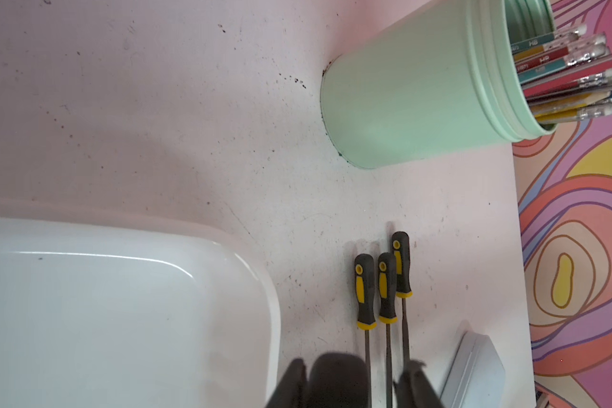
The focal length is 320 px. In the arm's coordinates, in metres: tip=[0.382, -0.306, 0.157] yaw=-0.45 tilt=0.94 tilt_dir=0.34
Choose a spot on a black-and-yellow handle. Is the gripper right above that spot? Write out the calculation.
Black-and-yellow handle: pixel (333, 400)
Going straight down, the gripper lands at: (193, 312)
Gap right in the image ≈ -0.020 m (as if seen from straight overhead; perspective puts the point's pixel right of the landing spot)
Gap up in the image ≈ 0.004 m
Image right, in the arm's axes = (cos(yaw), sin(yaw)) = (cos(-0.45), sin(-0.45)) = (0.900, -0.435)
Image up, in the arm's axes = (-sin(yaw), cos(yaw)) = (0.435, 0.900)
Move = gap right × image right + gap up × image up = -0.020 × (0.900, -0.435) + 0.004 × (0.435, 0.900) = (-0.016, 0.012) m
New position = tip + move = (0.382, -0.306) + (-0.016, 0.012) = (0.366, -0.294) m
Distance to move = √((-0.016)² + 0.012²) = 0.02000 m
Lined up (within 0.02 m)? 0.02000 ≥ 0.02, so no
